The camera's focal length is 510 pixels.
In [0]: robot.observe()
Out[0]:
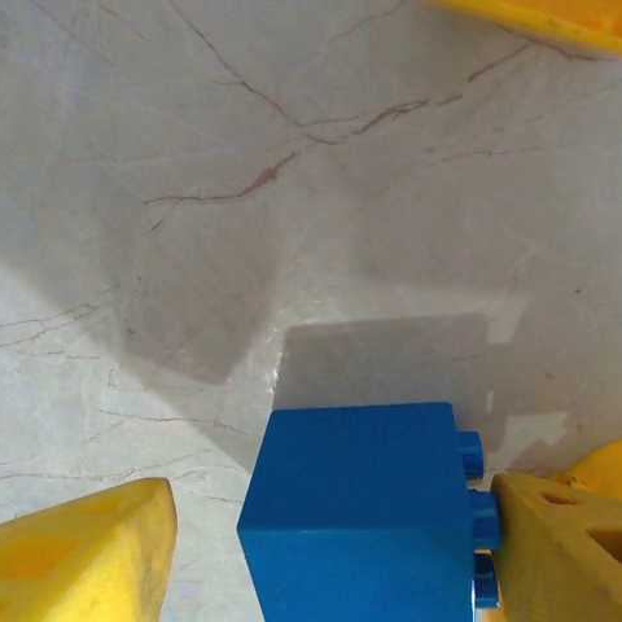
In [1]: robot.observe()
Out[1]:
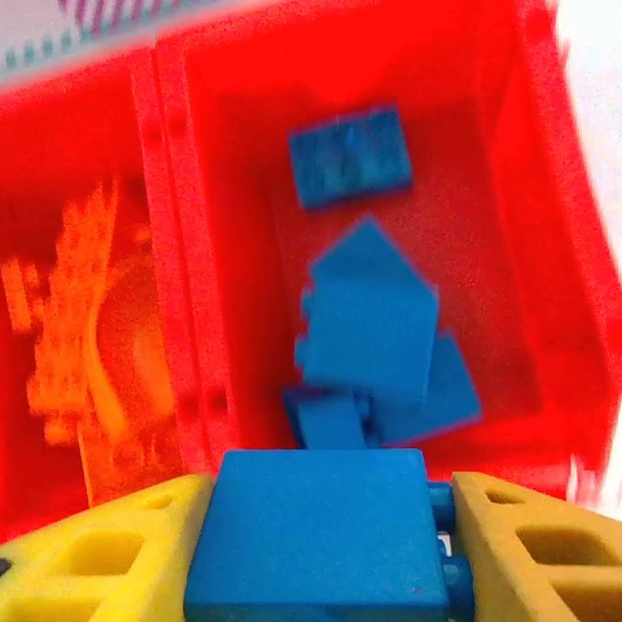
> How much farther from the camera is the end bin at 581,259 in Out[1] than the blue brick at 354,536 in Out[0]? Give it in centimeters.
5.4 cm
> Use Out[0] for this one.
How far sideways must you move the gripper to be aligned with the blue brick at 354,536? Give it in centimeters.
Right by 0.4 cm
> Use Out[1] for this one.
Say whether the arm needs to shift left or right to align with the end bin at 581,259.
Right
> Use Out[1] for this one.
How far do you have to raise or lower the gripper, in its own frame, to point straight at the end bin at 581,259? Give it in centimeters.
Up by 2.5 cm
